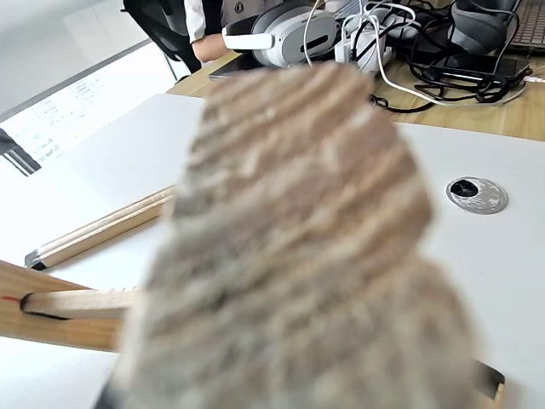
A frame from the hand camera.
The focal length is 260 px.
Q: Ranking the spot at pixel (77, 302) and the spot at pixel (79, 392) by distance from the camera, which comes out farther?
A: the spot at pixel (79, 392)
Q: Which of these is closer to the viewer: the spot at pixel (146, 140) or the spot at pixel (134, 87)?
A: the spot at pixel (146, 140)
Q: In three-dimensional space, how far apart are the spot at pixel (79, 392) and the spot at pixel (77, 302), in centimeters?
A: 20.2 cm
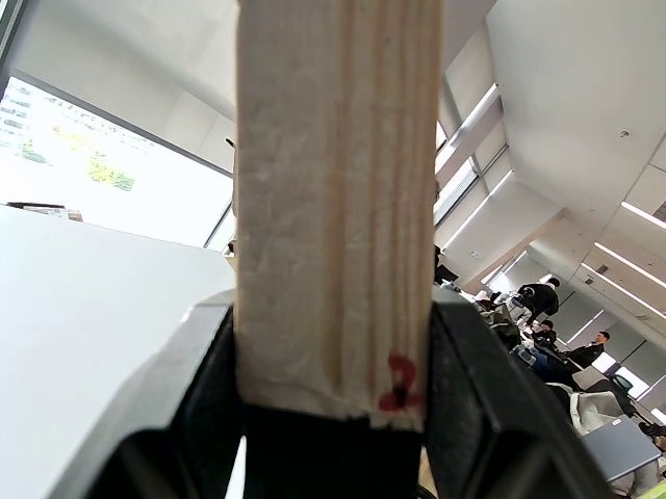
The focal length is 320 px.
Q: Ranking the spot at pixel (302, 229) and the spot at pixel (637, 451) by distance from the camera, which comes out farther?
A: the spot at pixel (637, 451)
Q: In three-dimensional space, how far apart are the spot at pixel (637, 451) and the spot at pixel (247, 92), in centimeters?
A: 86.8 cm
